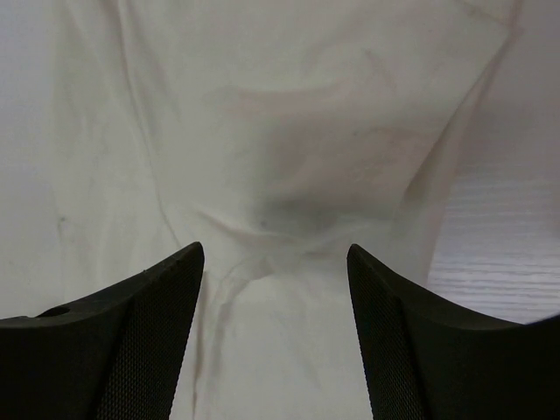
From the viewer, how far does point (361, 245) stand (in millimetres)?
201

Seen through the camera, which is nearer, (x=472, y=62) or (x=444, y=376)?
(x=444, y=376)

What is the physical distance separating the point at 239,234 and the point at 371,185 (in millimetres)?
84

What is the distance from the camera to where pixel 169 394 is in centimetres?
10.9

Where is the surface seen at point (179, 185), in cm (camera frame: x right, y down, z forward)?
(-6.6, -1.4, 20.9)

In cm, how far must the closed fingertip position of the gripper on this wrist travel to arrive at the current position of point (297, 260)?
6.4

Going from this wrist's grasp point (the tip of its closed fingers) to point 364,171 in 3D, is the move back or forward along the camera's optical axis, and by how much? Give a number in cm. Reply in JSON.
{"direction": "forward", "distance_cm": 4.0}

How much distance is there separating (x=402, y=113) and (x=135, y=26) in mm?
152

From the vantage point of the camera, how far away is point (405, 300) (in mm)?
86

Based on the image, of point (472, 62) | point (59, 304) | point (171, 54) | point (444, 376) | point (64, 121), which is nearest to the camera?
point (444, 376)

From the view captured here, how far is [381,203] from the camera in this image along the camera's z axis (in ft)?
0.632

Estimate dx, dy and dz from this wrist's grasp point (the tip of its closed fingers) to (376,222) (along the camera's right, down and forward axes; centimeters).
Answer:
(5.7, -1.0, 4.7)

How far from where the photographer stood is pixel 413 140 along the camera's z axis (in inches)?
7.11

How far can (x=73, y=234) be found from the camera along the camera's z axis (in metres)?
0.232

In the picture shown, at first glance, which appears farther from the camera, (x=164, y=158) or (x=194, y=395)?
(x=194, y=395)

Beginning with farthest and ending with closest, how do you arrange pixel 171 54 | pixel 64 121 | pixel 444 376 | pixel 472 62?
pixel 64 121
pixel 171 54
pixel 472 62
pixel 444 376

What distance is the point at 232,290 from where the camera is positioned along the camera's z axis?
223mm

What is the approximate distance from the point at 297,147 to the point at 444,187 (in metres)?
0.083

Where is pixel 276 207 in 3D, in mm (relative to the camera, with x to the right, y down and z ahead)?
(-7, 0, 203)

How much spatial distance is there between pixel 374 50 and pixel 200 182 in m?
0.120

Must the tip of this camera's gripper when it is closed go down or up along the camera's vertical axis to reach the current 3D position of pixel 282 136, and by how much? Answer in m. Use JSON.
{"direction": "up", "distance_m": 0.058}

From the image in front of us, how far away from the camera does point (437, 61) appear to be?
0.168 meters

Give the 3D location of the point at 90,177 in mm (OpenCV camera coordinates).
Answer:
(-126, -19, 217)

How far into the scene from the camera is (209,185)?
8.09 inches

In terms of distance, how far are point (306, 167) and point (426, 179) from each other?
0.065m

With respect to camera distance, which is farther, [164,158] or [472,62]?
[164,158]

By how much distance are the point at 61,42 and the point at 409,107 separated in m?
0.199
